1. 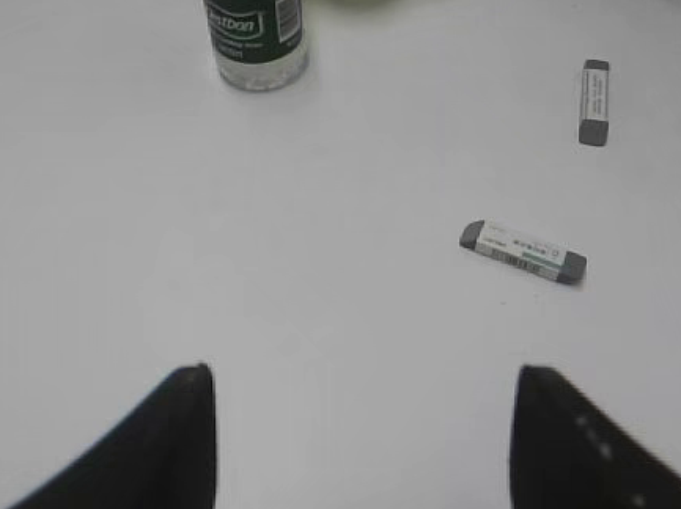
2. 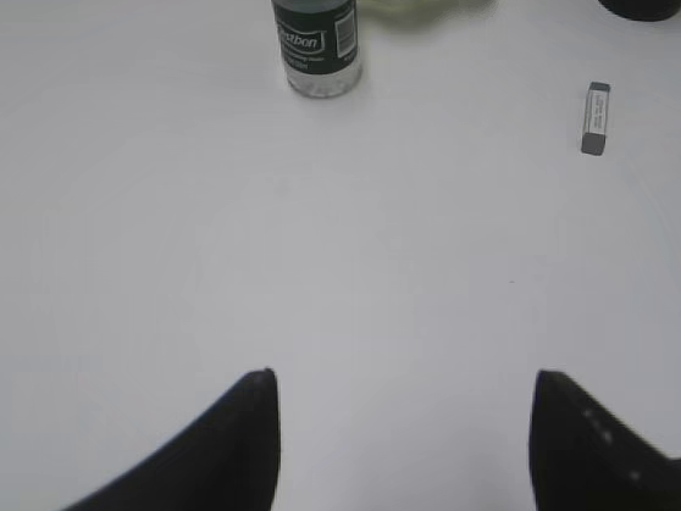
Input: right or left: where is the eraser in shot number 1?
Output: right
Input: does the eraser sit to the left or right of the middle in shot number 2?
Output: right
